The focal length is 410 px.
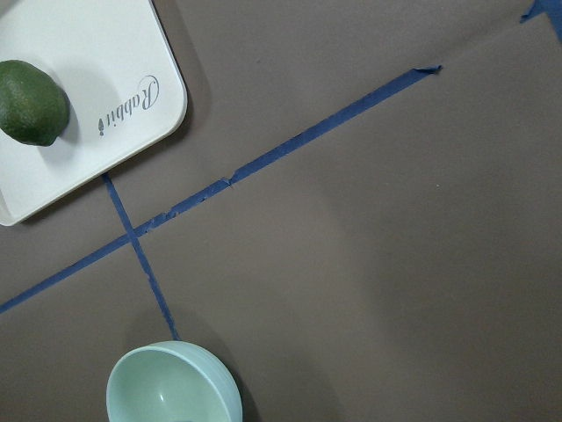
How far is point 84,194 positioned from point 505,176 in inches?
15.66

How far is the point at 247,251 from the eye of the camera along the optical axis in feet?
1.21

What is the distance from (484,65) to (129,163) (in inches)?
12.72

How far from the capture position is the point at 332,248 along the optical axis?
33.9cm

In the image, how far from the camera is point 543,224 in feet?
0.92

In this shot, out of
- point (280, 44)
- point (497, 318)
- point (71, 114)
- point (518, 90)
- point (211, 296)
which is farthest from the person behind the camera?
point (71, 114)

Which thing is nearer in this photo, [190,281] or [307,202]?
[307,202]

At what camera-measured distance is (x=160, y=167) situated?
0.39 meters

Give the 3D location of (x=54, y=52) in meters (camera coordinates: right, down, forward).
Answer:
(-0.237, -0.164, 0.422)

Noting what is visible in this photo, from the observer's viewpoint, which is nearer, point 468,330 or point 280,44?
point 468,330

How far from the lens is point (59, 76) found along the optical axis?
425mm

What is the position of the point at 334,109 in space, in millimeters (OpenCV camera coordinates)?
(41, -80, 322)

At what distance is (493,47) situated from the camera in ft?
0.91

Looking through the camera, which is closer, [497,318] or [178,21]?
[497,318]

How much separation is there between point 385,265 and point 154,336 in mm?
255

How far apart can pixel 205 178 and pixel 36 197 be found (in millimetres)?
224

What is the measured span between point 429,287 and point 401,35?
190 millimetres

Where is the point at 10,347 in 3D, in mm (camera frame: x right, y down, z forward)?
(-348, 177, 519)

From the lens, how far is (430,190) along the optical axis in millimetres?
303

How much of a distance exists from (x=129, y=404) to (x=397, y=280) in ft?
0.94

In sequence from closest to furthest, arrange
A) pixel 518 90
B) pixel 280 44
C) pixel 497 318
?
pixel 518 90 → pixel 497 318 → pixel 280 44

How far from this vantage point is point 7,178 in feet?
1.55

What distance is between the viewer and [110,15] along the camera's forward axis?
0.39 m
